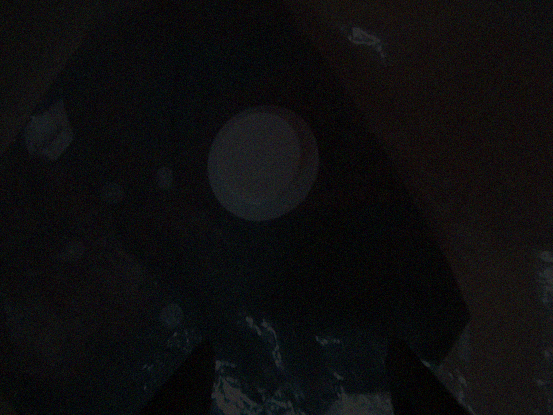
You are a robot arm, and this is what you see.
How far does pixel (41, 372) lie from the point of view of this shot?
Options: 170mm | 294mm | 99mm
170mm
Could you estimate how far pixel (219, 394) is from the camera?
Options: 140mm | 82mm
140mm
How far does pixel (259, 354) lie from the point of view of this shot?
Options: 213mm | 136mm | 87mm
136mm
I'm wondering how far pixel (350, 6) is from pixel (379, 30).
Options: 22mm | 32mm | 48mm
22mm
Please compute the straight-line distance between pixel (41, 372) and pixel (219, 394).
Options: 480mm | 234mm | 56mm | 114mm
114mm
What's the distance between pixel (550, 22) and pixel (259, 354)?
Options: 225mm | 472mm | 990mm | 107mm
225mm
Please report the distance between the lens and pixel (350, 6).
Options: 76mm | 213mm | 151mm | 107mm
151mm
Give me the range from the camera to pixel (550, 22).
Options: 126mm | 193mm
126mm
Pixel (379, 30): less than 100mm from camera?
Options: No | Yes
No
